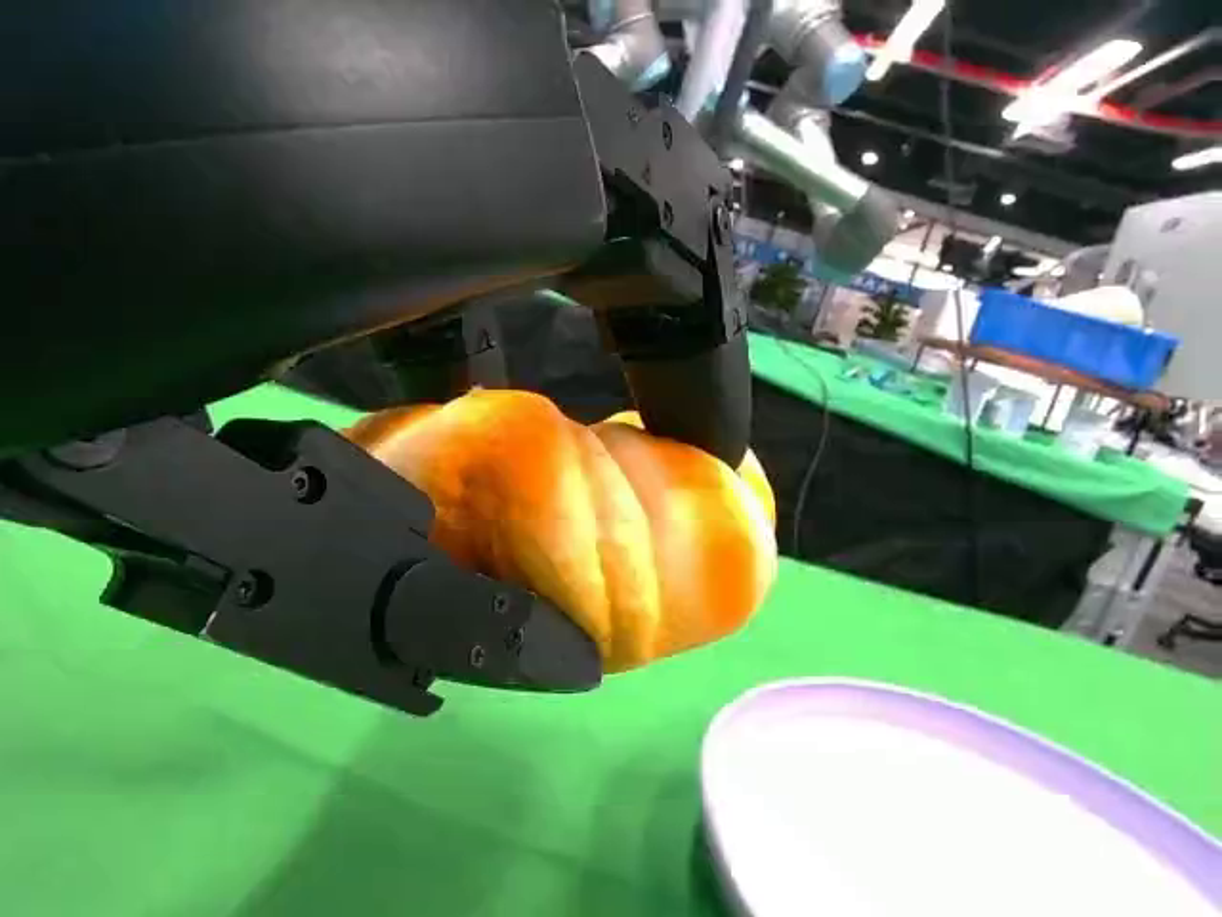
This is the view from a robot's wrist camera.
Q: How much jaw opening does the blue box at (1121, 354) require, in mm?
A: 66 millimeters
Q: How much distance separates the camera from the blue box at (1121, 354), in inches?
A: 37.6 inches
